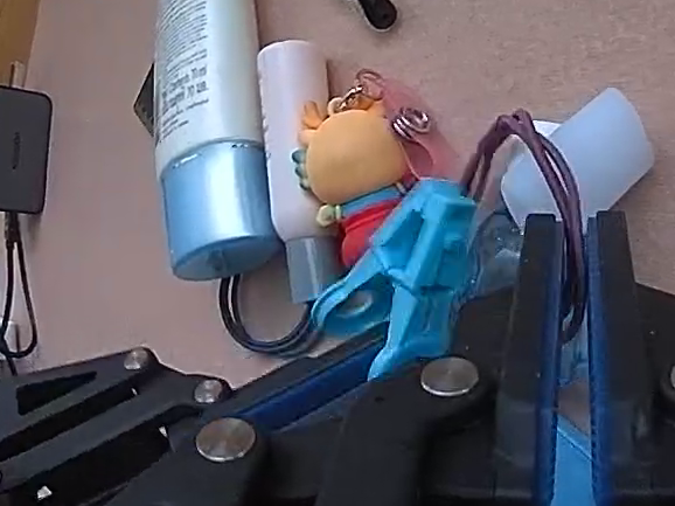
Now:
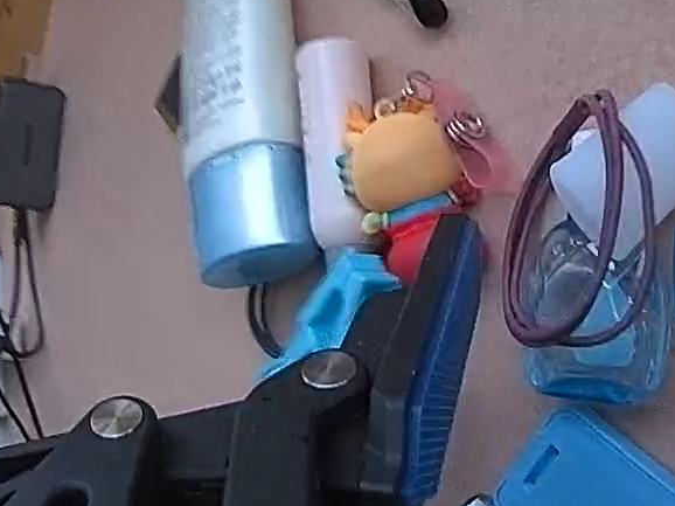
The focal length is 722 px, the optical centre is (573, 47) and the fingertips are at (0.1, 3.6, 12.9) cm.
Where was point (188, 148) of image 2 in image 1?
[160, 148]
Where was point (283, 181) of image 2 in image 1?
[245, 177]
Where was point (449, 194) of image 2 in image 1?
[397, 186]
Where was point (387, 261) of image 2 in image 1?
[339, 250]
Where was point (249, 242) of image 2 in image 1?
[215, 235]
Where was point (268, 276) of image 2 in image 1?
[237, 268]
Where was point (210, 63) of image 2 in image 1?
[179, 67]
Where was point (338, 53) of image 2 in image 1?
[295, 54]
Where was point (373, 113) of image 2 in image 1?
[326, 111]
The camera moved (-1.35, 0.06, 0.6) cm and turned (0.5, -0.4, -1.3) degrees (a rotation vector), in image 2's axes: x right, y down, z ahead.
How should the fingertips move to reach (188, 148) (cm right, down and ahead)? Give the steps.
In image 1: (160, 148)
Lens distortion: too large to triangulate
Estimated depth ≈ 18.4 cm
Right of the camera ≈ -11.0 cm
Down from the camera ≈ 2.9 cm
From the fingertips = (right, down, depth) - fingertips = (-11.0, 2.9, 18.4) - (0.1, 3.6, 12.9) = (-11.1, -0.7, 5.5) cm
Between the fingers? no
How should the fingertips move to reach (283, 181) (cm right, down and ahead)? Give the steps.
In image 1: (245, 177)
Lens distortion: too large to triangulate
Estimated depth ≈ 17.5 cm
Right of the camera ≈ -7.6 cm
Down from the camera ≈ 3.5 cm
From the fingertips = (right, down, depth) - fingertips = (-7.6, 3.5, 17.5) - (0.1, 3.6, 12.9) = (-7.7, -0.1, 4.6) cm
Between the fingers? no
